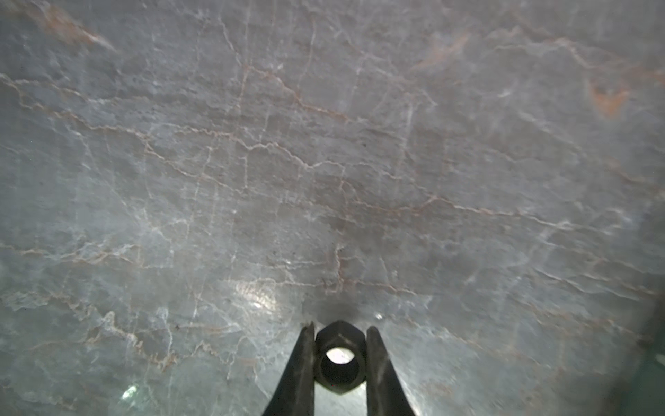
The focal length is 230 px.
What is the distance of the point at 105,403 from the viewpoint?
11.2 centimetres

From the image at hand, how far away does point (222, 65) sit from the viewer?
0.100m

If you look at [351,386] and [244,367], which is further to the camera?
[244,367]

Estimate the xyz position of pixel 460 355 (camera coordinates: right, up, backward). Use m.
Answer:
(0.059, -0.068, -0.113)

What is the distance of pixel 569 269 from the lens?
0.110m

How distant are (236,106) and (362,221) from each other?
73mm

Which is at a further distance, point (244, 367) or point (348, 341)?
point (244, 367)

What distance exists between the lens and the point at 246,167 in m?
0.104

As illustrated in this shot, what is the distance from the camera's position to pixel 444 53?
0.101m

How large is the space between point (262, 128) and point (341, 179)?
0.041 meters

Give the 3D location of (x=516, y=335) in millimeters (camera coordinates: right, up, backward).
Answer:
(85, -59, -112)

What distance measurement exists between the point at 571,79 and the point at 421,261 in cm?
10.0

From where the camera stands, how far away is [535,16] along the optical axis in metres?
0.100

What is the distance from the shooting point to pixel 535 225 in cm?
10.8

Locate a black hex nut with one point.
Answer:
[339,356]

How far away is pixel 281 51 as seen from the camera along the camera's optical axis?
10.0 cm

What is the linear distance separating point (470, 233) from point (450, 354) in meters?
0.056
